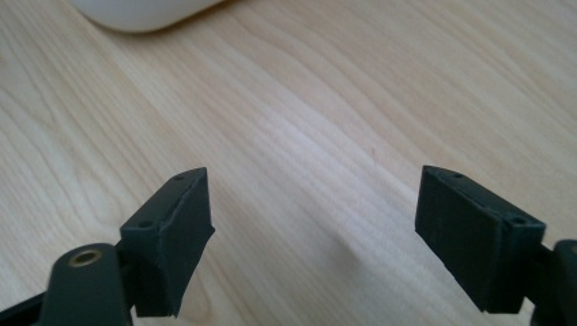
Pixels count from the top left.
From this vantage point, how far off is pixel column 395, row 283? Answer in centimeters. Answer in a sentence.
From the lens, pixel column 395, row 283 is about 12.5cm away.
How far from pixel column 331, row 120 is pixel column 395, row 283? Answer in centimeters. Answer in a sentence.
A straight line from pixel column 395, row 283 to pixel column 331, row 120 would be 8.2cm long.
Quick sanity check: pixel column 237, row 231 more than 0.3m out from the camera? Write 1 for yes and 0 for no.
0
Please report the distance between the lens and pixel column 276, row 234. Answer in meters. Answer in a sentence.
The estimated depth of pixel column 276, row 234 from the camera is 0.126m.
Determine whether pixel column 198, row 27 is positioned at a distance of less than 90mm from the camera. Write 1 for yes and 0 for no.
0
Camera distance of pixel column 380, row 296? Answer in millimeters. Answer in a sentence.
In this image, the depth of pixel column 380, row 296 is roughly 122mm.
